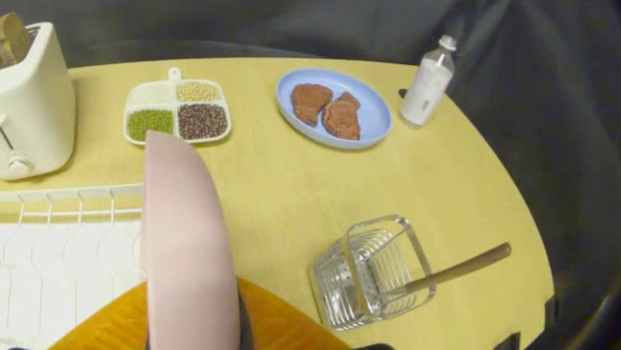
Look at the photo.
**Question:** I'd like the distance from the camera to the surface at (x=217, y=103). Use cm.
**Answer:** The camera is 47.9 centimetres from the surface at (x=217, y=103).

**Question:** I'd like the distance from the camera to the surface at (x=386, y=113). Use cm.
**Answer:** The camera is 56.4 centimetres from the surface at (x=386, y=113).

**Question:** I'd like the distance from the camera to the surface at (x=439, y=265). Use cm.
**Answer:** The camera is 40.8 centimetres from the surface at (x=439, y=265).

**Question:** I'd like the distance from the camera to the surface at (x=236, y=45). Use cm.
**Answer:** The camera is 73.0 centimetres from the surface at (x=236, y=45).

**Question:** I'd like the distance from the camera to the surface at (x=35, y=131). Use cm.
**Answer:** The camera is 24.4 centimetres from the surface at (x=35, y=131).

